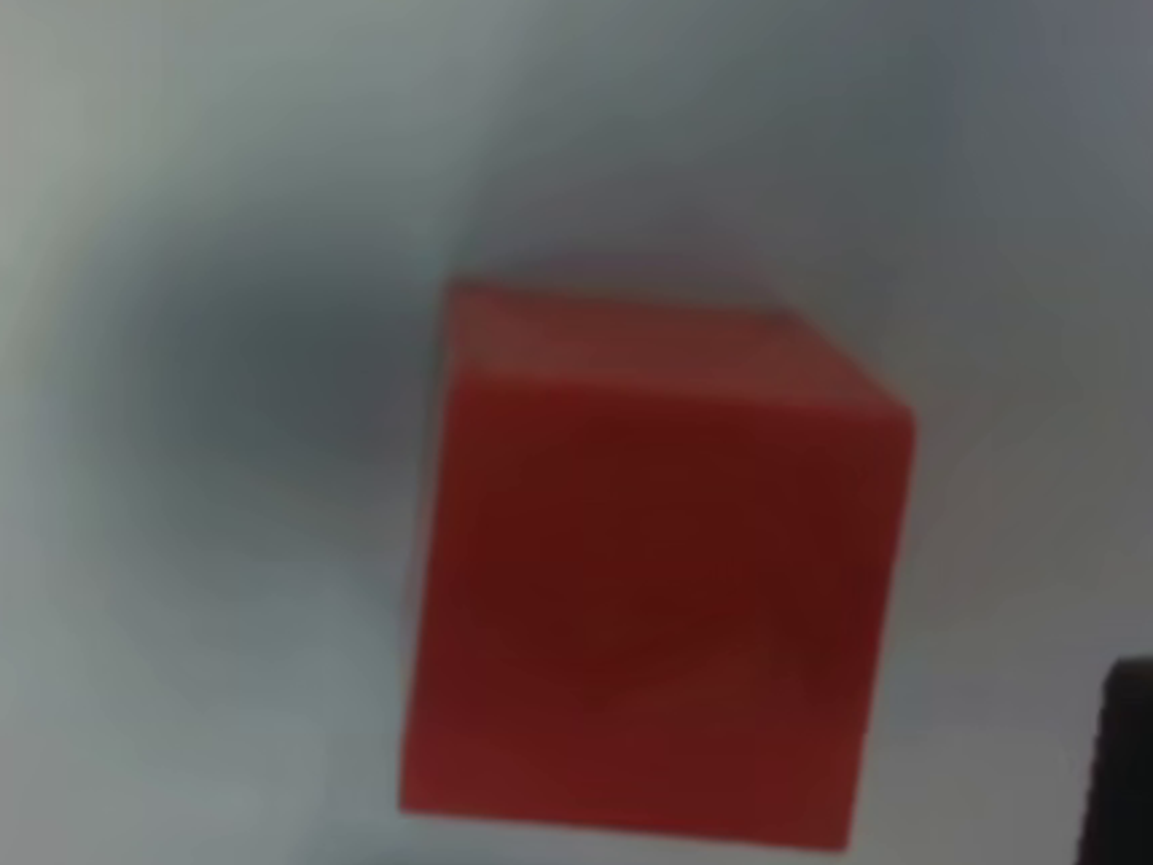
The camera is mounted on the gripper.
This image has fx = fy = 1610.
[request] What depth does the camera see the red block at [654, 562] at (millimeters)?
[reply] 128 millimeters
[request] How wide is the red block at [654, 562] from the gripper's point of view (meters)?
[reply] 0.036 meters
